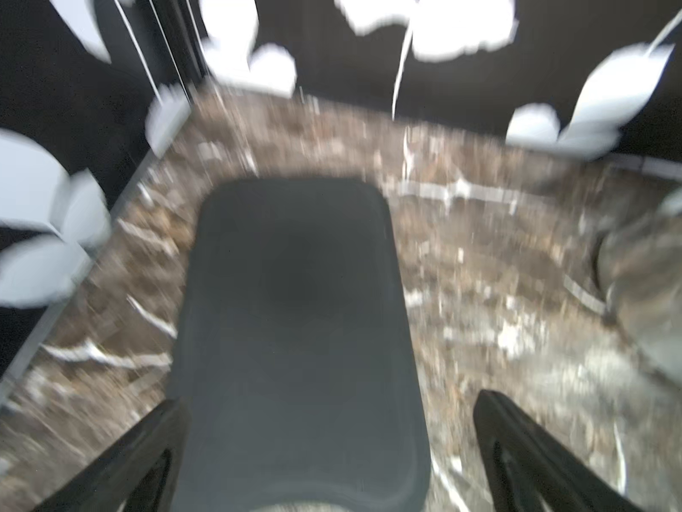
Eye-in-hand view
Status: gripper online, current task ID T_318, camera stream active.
How long would a straight line from the cutting board at (x=297, y=287) to the surface at (x=542, y=237) be? Tell me briefly. -> Around 271 mm.
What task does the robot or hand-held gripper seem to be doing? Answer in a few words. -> Possibly approaching a countertop item
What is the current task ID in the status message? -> The current task ID is T_318.
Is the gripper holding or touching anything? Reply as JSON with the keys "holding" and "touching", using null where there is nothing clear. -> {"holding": null, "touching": null}
What's the depth to the surface at (x=125, y=97)? Answer in a sentence. -> It's roughly 313 mm from the lens.
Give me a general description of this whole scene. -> A flat, dark grey panel with rounded corners lies on a brown marbled surface with pale veins. Behind it are black walls decorated with white leaf or petal shapes, and a blurry, shiny rounded object sits at the right edge. Two dark gripper fingers reach in from the bottom of the view.
Estimate the depth separation of the surface at (x=409, y=286) relative to the surface at (x=200, y=468). Answer in a sentence. -> The surface at (x=409, y=286) sits 78 mm further back.
